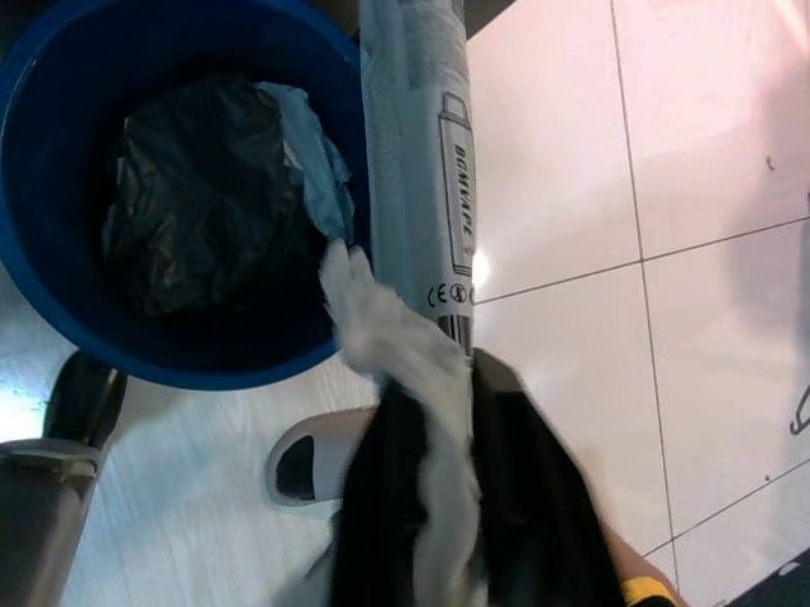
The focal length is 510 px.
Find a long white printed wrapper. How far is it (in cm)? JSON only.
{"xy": [411, 38], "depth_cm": 12.5}
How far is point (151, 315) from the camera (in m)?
0.468
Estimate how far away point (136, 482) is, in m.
0.588
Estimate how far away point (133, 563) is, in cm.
58.8
